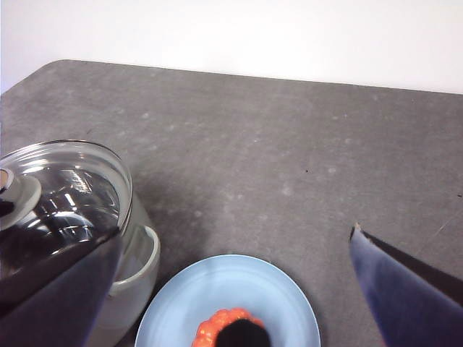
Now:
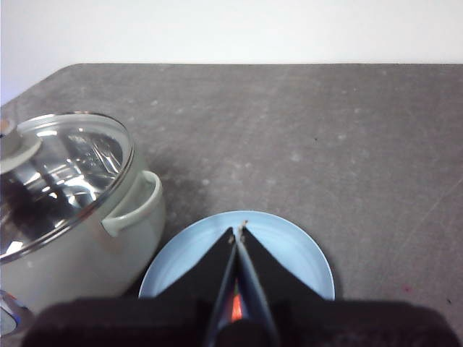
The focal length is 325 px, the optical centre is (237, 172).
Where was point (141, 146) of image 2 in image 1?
[132, 167]
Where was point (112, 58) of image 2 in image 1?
[100, 57]
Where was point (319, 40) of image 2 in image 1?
[313, 59]
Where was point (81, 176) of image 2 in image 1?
[74, 208]
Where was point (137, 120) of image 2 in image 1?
[127, 135]
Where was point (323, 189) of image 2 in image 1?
[312, 229]
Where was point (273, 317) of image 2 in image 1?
on the gripper
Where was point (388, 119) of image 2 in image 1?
[377, 153]
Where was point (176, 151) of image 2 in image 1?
[168, 175]
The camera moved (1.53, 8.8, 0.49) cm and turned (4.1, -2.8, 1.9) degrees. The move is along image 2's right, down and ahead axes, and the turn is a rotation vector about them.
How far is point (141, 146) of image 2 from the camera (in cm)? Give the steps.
Match in image 1: (132, 167)
Lens distortion: small
Corrected for the turn = (132, 167) rotated by (-4.1, 2.8, -1.9) degrees = (149, 193)
Disparity in y = 193 - 146 = 47 px
Pixels from centre = 193 - 172 = 21 px
Depth = (focal length * move down - pixels from centre * move ahead) / disparity = (325 * 8.8 - 21 * 0.49) / 47 = (2860 - 10.29) / 47 = 2849.71 / 47 = 60.6 cm
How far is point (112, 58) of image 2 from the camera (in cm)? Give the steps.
Match in image 1: (100, 57)
Lens distortion: small
Corrected for the turn = (100, 57) rotated by (-4.1, 2.8, -1.9) degrees = (118, 89)
Disparity in y = 89 - 58 = 31 px
Pixels from centre = 89 - 172 = -83 px
Depth = (focal length * move down - pixels from centre * move ahead) / disparity = (325 * 8.8 - (-83) * 0.49) / 31 = (2860 - (-40.67)) / 31 = 2900.67 / 31 = 93.6 cm
